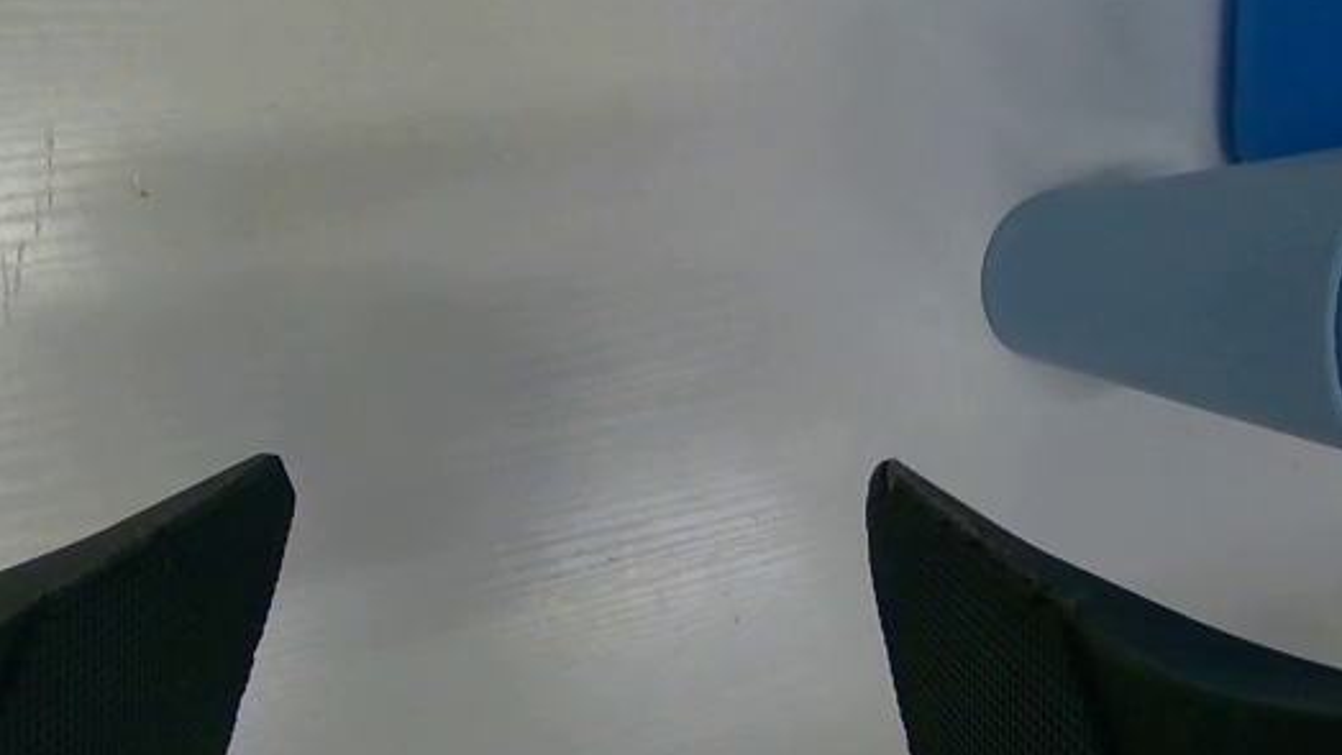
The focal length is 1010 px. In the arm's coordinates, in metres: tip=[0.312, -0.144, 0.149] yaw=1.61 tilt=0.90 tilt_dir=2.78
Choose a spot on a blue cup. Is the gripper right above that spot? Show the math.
Blue cup: at (1258, 290)
Going straight down, the gripper lands at: (368, 386)
Error right in the image: about 0.206 m
Error up in the image: about 0.027 m
Image right, in the arm's axes = (cos(yaw), sin(yaw)) = (cos(1.61), sin(1.61)) = (-0.039, 0.999)
Image up, in the arm's axes = (-sin(yaw), cos(yaw)) = (-0.999, -0.039)
Move = error right * image right + error up * image up = 0.206 * (-0.039, 0.999) + 0.027 * (-0.999, -0.039) = (-0.035, 0.205) m
Target = tip + move = (0.312, -0.144) + (-0.035, 0.205) = (0.277, 0.061) m
Length of the move = sqrt((-0.035)^2 + 0.205^2) = 0.208 m
Lined up (within 0.02 m)? 0.208 >= 0.02, so no
